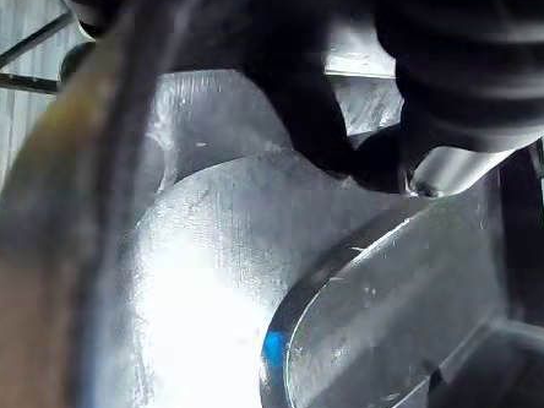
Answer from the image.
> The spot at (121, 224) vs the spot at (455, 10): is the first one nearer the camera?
no
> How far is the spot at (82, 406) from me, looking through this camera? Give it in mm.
65
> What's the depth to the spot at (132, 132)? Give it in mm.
81
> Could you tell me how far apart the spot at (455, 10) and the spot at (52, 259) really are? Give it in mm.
84
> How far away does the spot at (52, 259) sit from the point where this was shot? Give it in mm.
70
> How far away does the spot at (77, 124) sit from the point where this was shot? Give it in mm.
71
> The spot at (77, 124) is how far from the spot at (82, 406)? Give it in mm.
51
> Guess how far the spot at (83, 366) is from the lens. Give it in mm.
68
